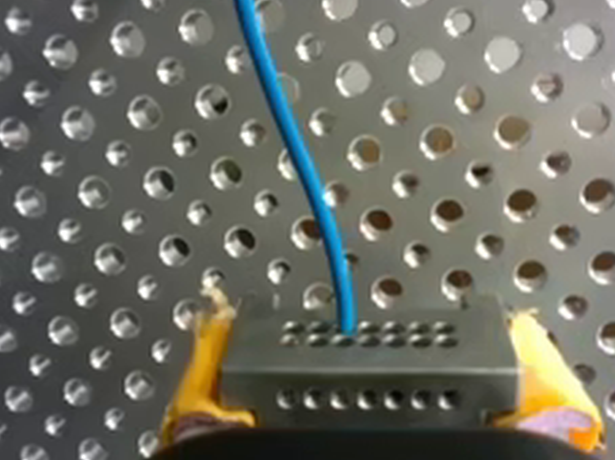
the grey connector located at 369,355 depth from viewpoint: 11.3 cm
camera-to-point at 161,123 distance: 23.1 cm
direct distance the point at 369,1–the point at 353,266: 7.3 cm
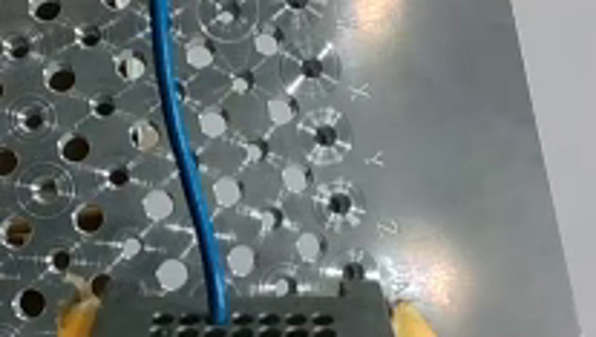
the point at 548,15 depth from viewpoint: 27.3 cm
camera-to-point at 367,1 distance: 25.5 cm
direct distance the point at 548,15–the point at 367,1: 5.8 cm
